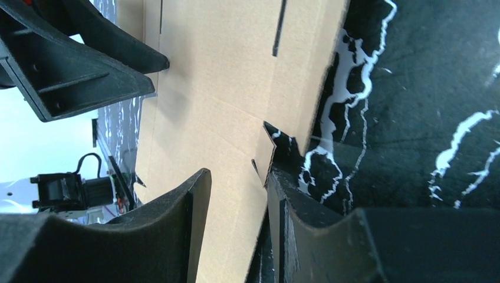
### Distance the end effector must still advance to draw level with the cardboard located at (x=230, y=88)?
For the fingertips to be even with the cardboard located at (x=230, y=88), the arm must advance 0.076 metres.

